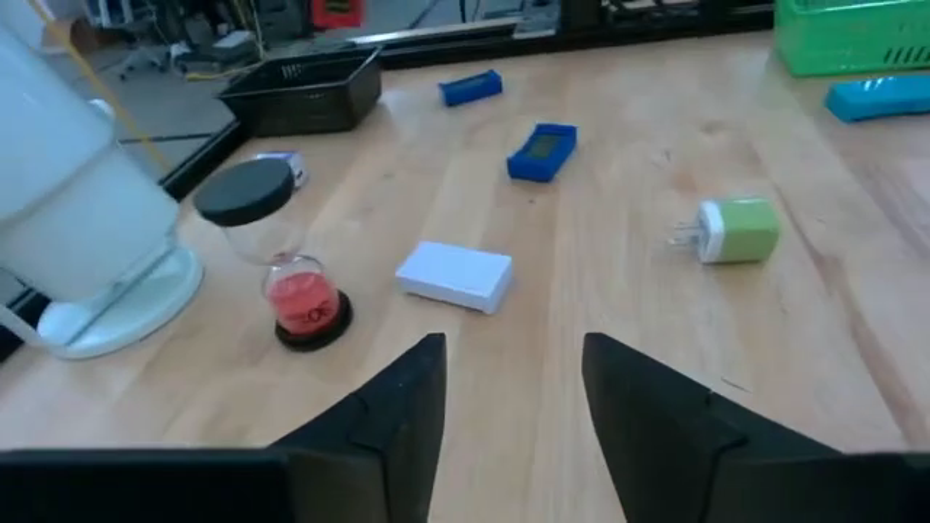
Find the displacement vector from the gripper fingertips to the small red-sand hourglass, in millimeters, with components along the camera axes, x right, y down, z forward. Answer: (-101, -10, 142)
